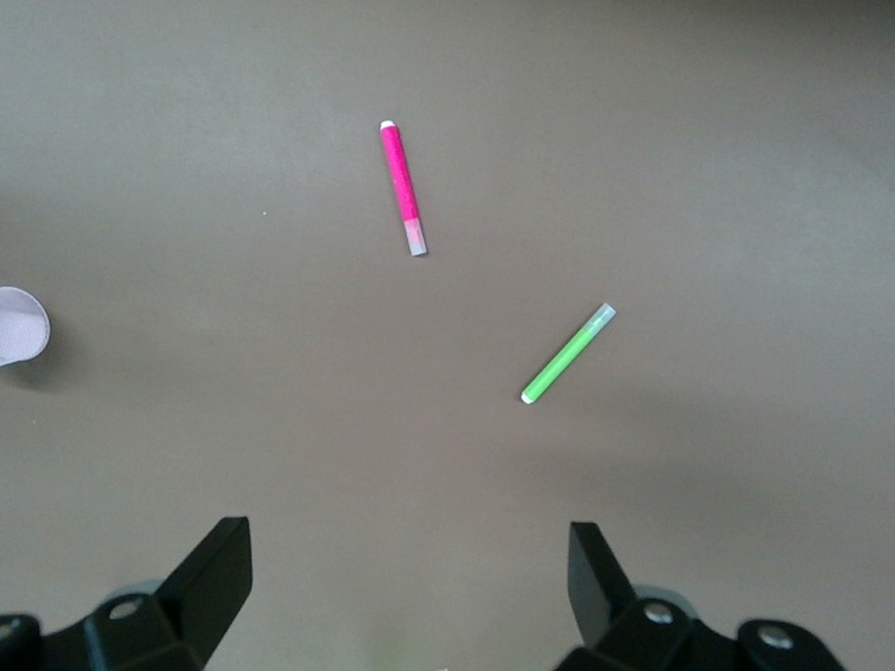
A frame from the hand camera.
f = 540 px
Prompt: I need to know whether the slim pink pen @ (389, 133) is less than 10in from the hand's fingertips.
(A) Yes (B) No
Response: B

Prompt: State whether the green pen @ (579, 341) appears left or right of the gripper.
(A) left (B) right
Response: B

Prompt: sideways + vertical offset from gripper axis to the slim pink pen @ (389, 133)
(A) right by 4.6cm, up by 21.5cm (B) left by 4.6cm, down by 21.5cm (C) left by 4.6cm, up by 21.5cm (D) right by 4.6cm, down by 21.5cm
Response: C

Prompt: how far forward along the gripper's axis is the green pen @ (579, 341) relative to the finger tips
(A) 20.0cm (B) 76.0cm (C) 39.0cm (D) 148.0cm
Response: C

